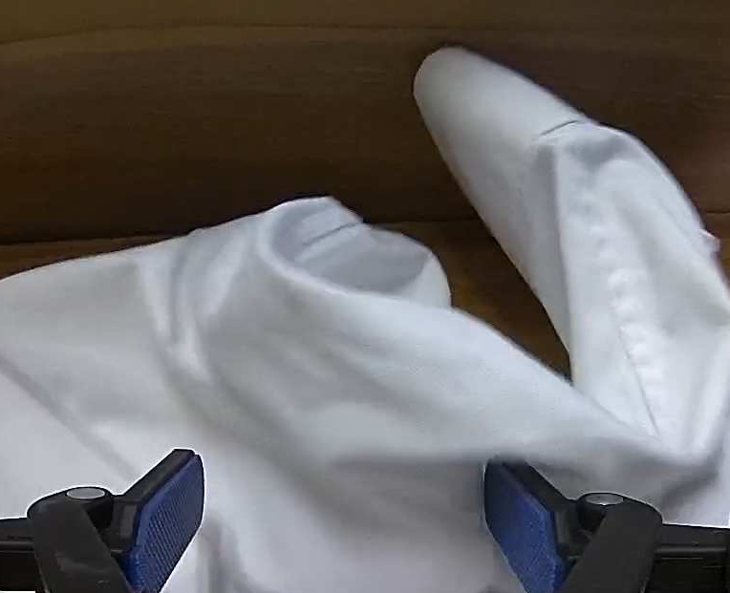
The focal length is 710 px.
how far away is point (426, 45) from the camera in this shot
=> The depth of point (426, 45) is 9.8 in.
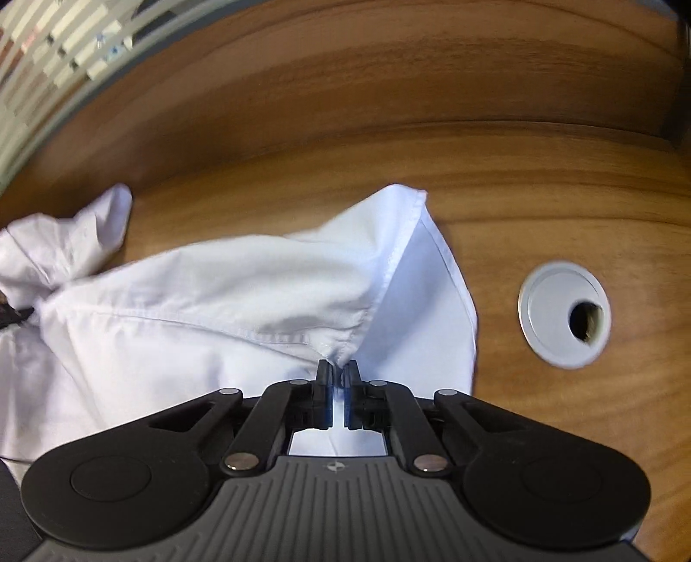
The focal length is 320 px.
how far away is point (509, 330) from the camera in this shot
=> The depth of point (509, 330) is 5.4 in.
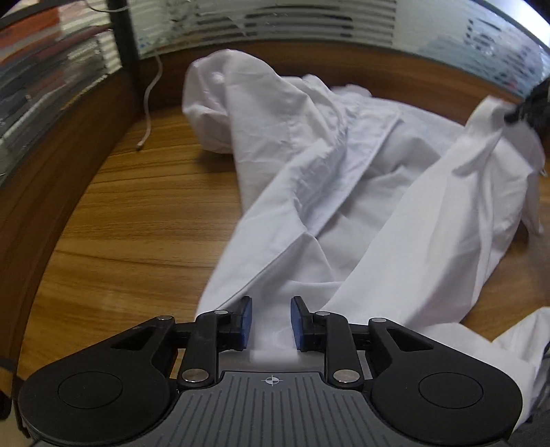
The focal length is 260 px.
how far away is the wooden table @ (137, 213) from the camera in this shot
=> The depth of the wooden table @ (137, 213) is 11.6 in.
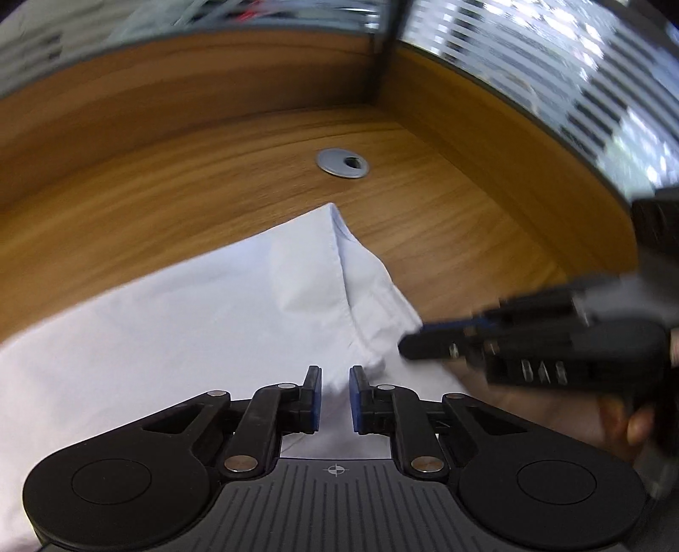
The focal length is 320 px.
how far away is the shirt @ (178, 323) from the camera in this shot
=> The depth of the shirt @ (178, 323) is 7.4 in.
